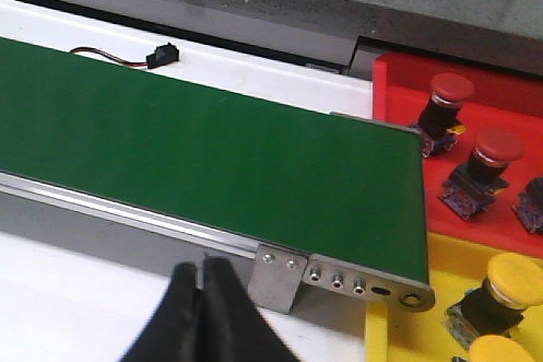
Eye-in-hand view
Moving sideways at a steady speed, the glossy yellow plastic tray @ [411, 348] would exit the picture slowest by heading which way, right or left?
left
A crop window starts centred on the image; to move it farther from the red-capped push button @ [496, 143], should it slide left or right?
left
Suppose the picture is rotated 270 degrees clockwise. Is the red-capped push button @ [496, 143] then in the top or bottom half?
top
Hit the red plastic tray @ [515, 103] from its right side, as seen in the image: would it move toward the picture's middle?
yes
